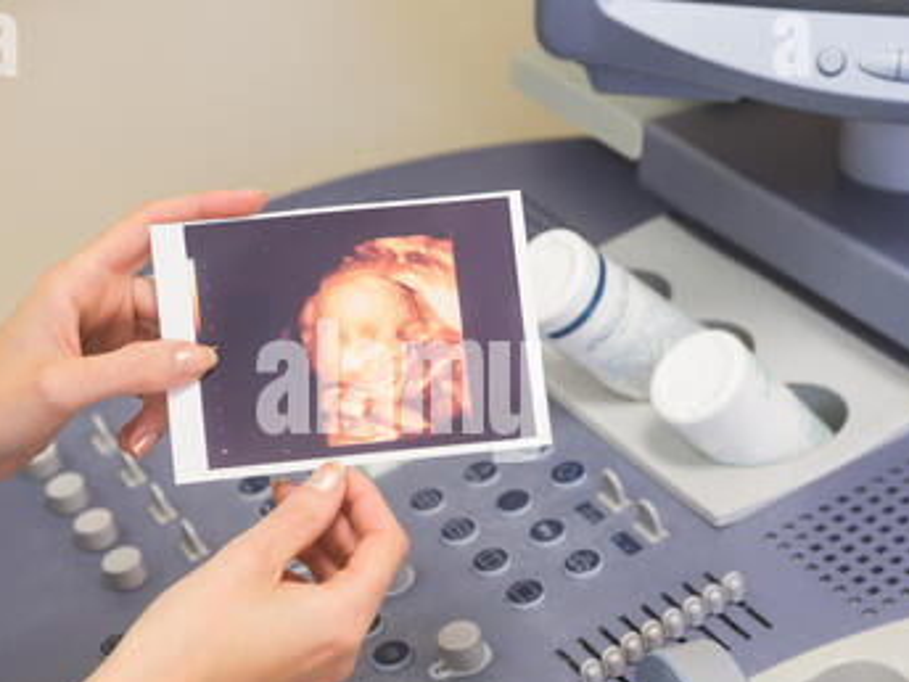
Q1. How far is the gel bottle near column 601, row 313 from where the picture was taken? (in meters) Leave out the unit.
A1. 1.064

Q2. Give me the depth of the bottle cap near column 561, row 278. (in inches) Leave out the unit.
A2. 41.6

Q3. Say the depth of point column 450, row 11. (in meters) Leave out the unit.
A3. 1.410

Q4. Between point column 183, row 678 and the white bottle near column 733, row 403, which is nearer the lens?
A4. point column 183, row 678

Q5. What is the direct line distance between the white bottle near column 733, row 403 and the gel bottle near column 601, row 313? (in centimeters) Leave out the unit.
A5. 8.9

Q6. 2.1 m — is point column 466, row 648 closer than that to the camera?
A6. Yes

